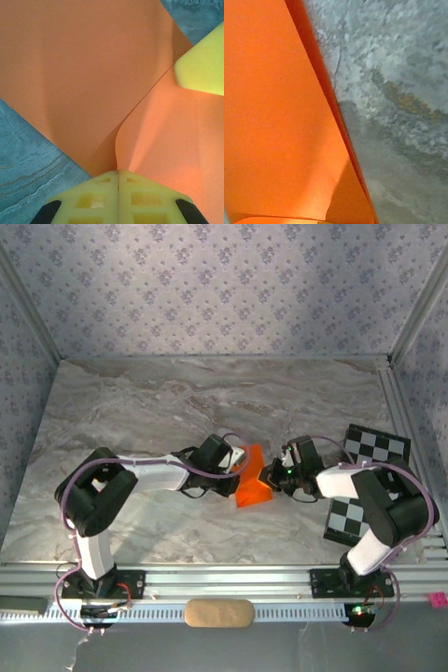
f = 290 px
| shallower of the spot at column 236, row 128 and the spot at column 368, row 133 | the spot at column 368, row 133 |
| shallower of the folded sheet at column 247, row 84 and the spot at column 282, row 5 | the spot at column 282, row 5 |
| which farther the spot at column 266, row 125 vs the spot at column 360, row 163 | the spot at column 266, row 125 |
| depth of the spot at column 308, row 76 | 0.08 m |
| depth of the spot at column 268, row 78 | 0.09 m |
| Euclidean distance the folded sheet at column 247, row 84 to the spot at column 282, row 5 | 0.03 m |
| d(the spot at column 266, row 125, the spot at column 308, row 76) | 0.03 m |
